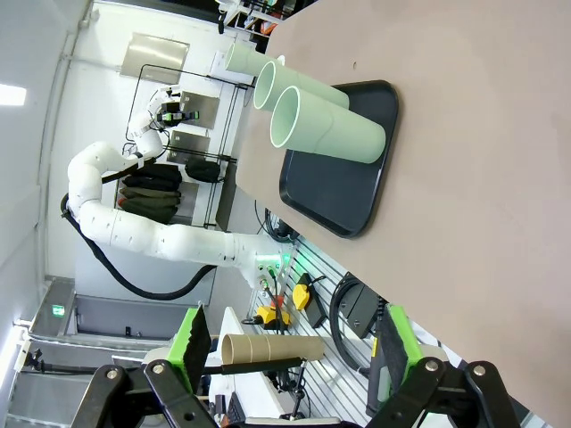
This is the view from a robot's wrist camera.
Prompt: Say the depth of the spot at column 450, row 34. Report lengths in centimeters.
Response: 35.5 cm

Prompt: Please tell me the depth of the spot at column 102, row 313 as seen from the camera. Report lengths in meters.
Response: 4.514 m

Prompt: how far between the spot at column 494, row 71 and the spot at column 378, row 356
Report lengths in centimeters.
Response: 50.3 cm

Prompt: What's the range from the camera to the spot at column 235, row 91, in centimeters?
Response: 413.2 cm

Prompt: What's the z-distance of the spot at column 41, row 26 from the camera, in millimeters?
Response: 2207 mm

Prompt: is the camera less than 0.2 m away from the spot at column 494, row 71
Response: no

